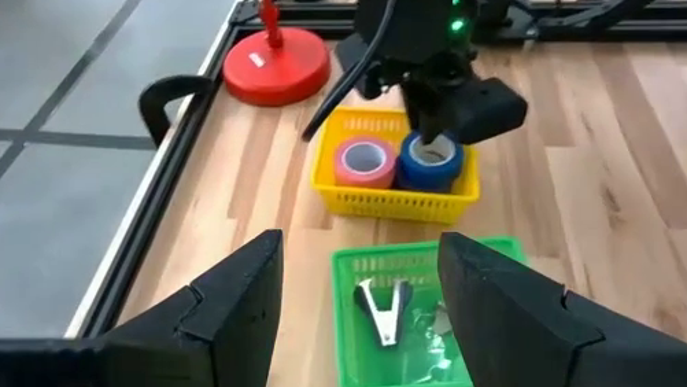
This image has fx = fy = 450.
### Is the surface at x=612, y=177 or the surface at x=229, y=104 the nearer one? Reply in plain English.
Should be the surface at x=612, y=177.

### Does the surface at x=36, y=133 appear deeper in the image than the surface at x=39, y=217?
yes

### Check whether the surface at x=63, y=258 lies at a greater depth than the surface at x=325, y=227.
yes

### What is the depth value of the surface at x=294, y=184? Reply in plain English.
48.8 cm.

### Estimate the real-world distance between the surface at x=294, y=184 and the surface at x=36, y=133. Reply in plain English.
The distance is about 188.6 cm.

### Report the point-to-point distance between the surface at x=229, y=104 and the surface at x=63, y=258. Reply in plain English.
Looks like 120.8 cm.

### What's the 3D distance the surface at x=39, y=217 to the surface at x=612, y=177? Reply in plain English.
Just about 176.0 cm.

